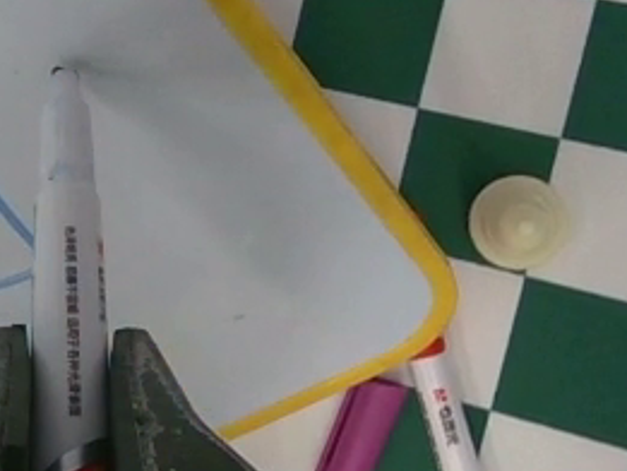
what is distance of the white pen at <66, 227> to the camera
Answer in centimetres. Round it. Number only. 14
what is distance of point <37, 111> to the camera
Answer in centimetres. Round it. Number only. 18
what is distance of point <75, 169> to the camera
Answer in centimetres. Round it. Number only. 15
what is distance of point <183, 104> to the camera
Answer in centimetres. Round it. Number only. 19
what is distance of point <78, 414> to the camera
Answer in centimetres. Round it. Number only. 11
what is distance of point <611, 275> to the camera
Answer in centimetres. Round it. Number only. 29
